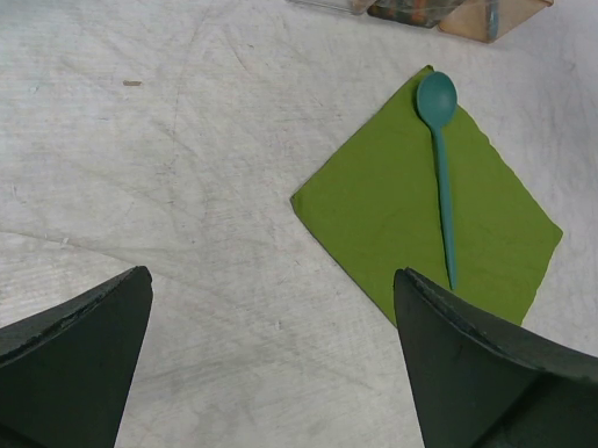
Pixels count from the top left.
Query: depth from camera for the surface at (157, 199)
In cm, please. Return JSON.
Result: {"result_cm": 26}
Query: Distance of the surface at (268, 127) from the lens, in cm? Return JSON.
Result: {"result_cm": 31}
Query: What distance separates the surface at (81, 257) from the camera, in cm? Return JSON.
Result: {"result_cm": 23}
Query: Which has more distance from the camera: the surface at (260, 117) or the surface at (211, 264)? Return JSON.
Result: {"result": "surface at (260, 117)"}
